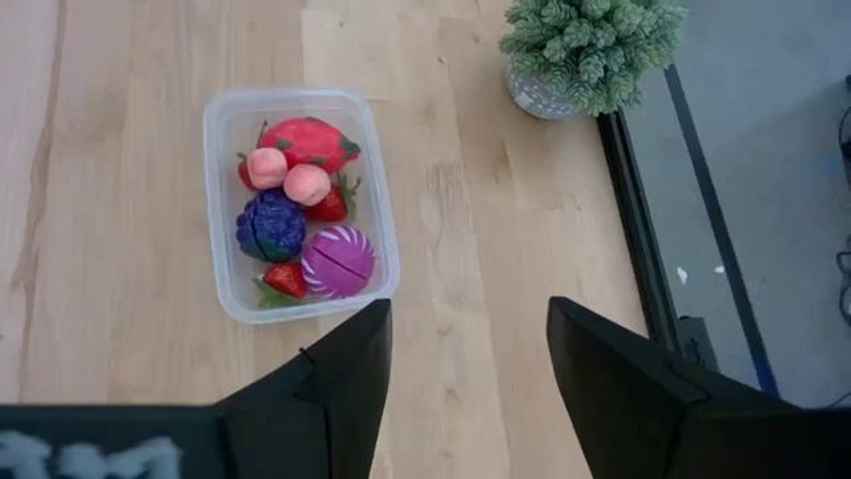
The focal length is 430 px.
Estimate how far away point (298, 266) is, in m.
0.314
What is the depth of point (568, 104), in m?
0.395
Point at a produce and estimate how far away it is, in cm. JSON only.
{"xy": [303, 200], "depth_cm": 31.0}
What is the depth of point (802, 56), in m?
2.003
